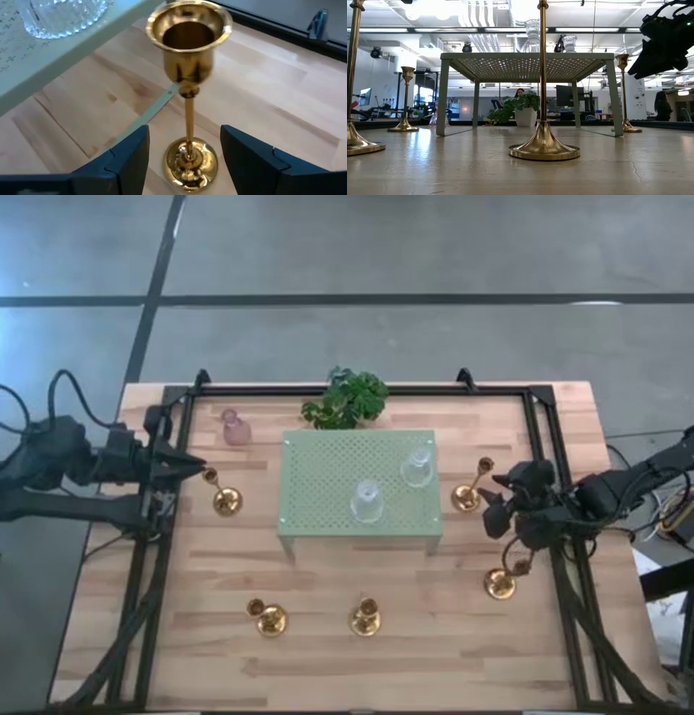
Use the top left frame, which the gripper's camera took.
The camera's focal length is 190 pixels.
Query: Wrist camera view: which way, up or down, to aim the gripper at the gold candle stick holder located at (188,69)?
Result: up
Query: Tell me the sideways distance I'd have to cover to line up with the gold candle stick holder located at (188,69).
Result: left by 0.3 centimeters
